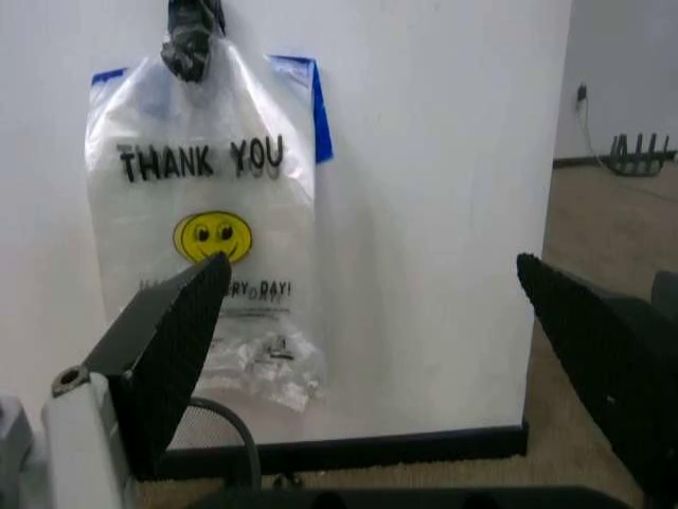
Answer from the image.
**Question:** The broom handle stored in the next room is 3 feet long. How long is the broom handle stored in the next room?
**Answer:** 3 feet

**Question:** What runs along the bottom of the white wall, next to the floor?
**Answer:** A black baseboard

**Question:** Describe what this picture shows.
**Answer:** A clear plastic bag with printed words and a yellow face hangs against a white wall with dark trim at its base, seen between two dark gripper fingers, with a carpeted floor to the right.

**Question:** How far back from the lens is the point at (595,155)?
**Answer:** about 254.2cm

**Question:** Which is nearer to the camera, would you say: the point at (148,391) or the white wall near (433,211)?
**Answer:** the point at (148,391)

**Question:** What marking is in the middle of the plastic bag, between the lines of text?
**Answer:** There is a yellow smiley face printed on the bag.

